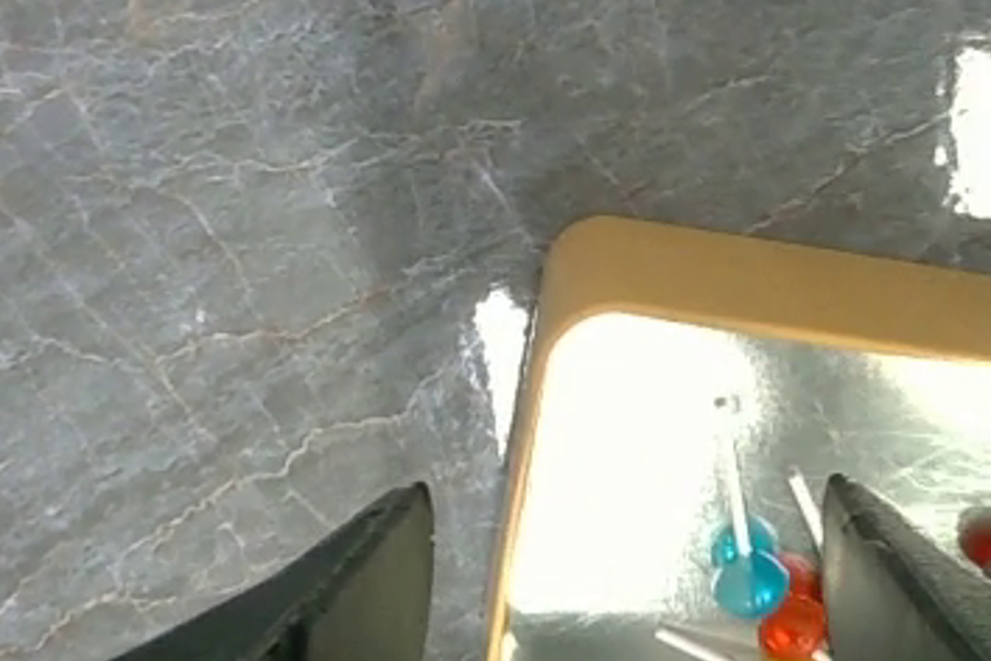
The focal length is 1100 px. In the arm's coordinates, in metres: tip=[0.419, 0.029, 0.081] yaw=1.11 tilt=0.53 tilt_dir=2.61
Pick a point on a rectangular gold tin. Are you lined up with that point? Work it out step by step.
Rectangular gold tin: at (902, 278)
Spot straight below the gripper: (617, 350)
Offset right in the picture ≈ 0.051 m
Offset up in the picture ≈ 0.016 m
Picture right, in the arm's axes = (cos(yaw), sin(yaw)) = (cos(1.11), sin(1.11)) = (0.445, 0.896)
Picture up, in the arm's axes = (-sin(yaw), cos(yaw)) = (-0.896, 0.445)
Move = offset right × picture right + offset up × picture up = 0.051 × (0.445, 0.896) + 0.016 × (-0.896, 0.445) = (0.008, 0.053) m
Target = tip + move = (0.419, 0.029) + (0.008, 0.053) = (0.427, 0.082) m
Distance to move = √(0.008² + 0.053²) = 0.054 m
Lined up (within 0.02 m)? 0.054 ≥ 0.02, so no
